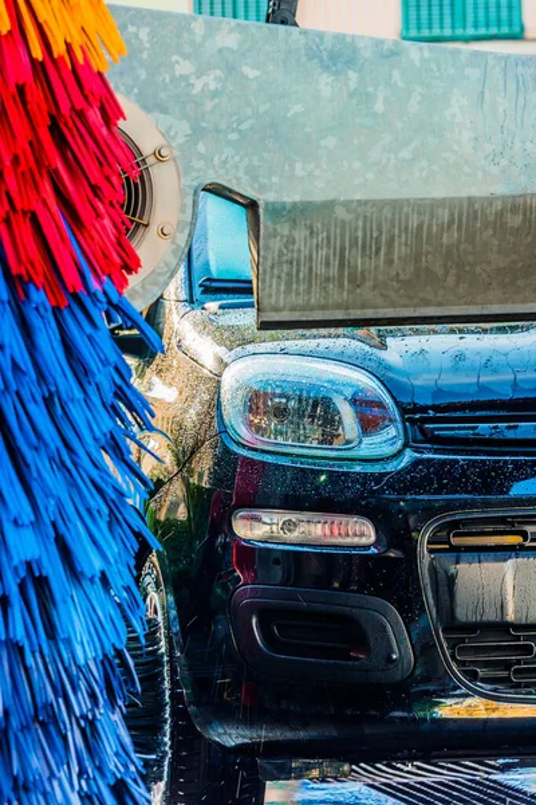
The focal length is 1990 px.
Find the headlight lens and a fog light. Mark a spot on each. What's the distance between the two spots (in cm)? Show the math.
Headlight lens: pixel (310, 408), depth ≈ 406.1 cm
Fog light: pixel (303, 527), depth ≈ 397.4 cm
Difference in the image plane ≈ 23.8 cm
Depth difference = 406.1 - 397.4 = 8.7 cm
Total distance = sqrt(difference in the image plane^2 + depth difference^2) = sqrt(23.8^2 + 8.7^2) = 25.3 cm
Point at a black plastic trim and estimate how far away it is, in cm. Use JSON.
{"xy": [322, 604], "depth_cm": 394.7}
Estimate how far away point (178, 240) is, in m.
3.220
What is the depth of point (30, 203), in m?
2.682
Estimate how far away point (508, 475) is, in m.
3.967
